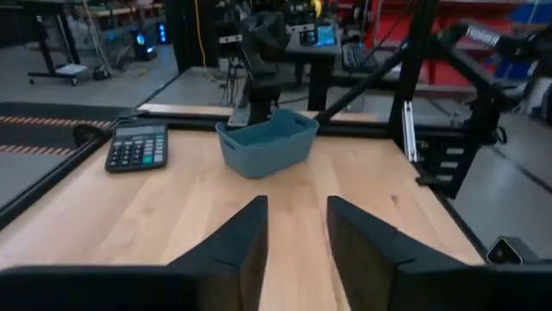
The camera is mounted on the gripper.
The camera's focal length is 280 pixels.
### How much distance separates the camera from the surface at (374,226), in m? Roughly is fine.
I'd estimate 0.08 metres.

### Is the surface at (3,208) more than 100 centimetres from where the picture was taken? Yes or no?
no

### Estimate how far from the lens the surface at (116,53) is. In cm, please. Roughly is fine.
Around 403 centimetres.

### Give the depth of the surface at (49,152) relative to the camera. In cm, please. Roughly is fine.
Roughly 204 centimetres from the viewpoint.

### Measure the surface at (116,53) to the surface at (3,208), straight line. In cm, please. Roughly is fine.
They're about 438 centimetres apart.

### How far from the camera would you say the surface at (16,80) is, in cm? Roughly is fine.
It's roughly 336 centimetres from the lens.

